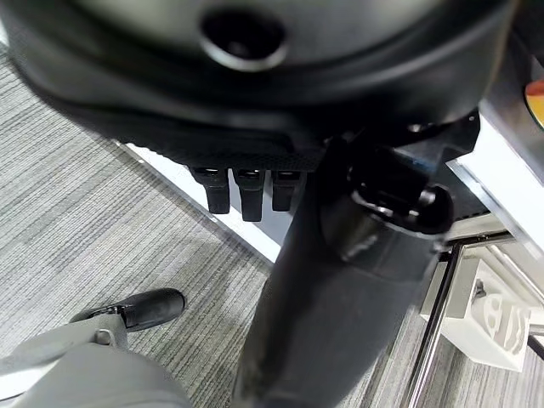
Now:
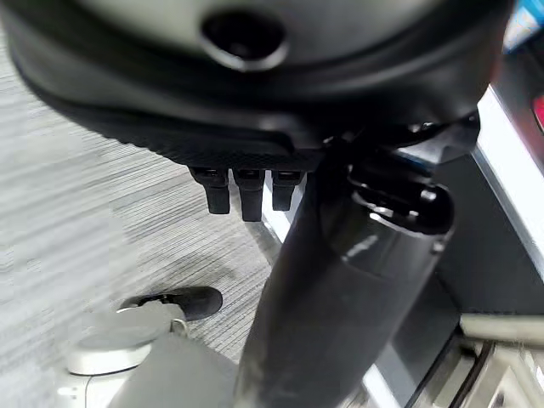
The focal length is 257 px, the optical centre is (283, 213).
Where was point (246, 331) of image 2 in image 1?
[232, 315]
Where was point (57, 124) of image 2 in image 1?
out of view
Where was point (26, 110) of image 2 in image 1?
out of view
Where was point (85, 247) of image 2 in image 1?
[31, 294]
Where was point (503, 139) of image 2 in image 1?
hidden
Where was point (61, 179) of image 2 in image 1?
out of view
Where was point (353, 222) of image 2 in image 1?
on the gripper
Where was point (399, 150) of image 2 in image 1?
moved
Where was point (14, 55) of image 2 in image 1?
on the gripper
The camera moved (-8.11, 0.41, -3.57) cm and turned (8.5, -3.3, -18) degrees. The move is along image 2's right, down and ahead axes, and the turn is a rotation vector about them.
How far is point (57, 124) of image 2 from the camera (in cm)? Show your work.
Same point in image 1: out of view, so can't triangulate
Depth by eye ≈ 58.5 cm
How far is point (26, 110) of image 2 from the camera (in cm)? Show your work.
Same point in image 1: out of view, so can't triangulate
Depth by eye ≈ 56.9 cm
